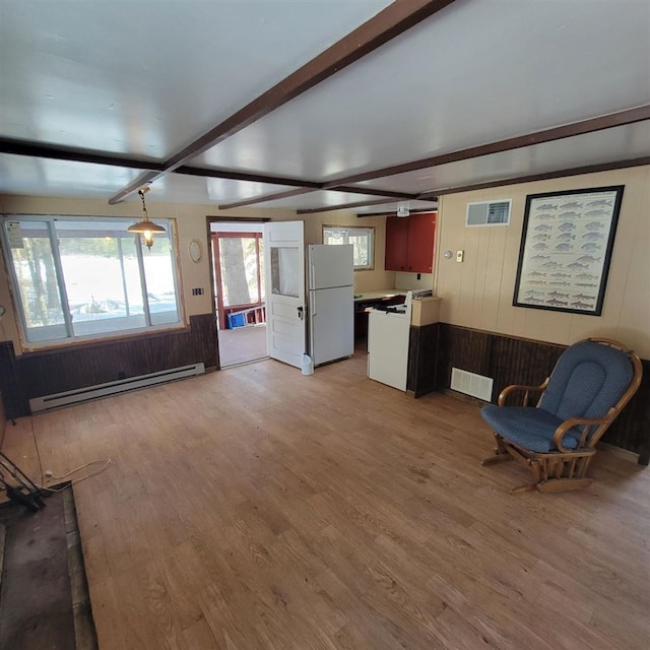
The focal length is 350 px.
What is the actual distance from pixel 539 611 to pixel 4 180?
451 cm

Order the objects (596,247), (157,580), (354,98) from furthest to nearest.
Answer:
(596,247)
(157,580)
(354,98)

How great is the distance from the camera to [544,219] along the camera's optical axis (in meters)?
3.15

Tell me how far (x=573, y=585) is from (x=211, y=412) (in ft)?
10.6

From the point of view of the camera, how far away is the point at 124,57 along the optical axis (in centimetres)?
112

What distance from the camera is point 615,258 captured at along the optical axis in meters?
2.80

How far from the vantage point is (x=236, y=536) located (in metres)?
2.15

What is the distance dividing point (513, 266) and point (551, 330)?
2.31 ft

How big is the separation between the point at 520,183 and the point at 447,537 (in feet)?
10.0

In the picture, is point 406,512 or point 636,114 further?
point 406,512

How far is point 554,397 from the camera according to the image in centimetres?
285

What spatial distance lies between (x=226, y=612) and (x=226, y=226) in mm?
6786

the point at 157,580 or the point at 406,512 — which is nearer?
the point at 157,580

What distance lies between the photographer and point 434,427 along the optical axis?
342 centimetres

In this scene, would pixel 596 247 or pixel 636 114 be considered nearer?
pixel 636 114

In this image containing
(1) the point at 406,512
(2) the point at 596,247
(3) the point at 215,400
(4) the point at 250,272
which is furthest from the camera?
(4) the point at 250,272

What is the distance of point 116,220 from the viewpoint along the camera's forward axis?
13.5 feet

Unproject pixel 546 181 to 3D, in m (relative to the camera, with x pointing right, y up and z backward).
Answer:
(1.98, 1.28, -3.09)

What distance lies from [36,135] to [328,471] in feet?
9.25

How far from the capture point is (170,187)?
3.23 metres

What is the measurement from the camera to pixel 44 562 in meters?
2.02

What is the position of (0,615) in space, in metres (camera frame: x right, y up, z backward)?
(-1.62, -1.45, -1.73)

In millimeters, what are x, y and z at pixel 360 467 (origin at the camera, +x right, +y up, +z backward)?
(283, -1153, -2799)
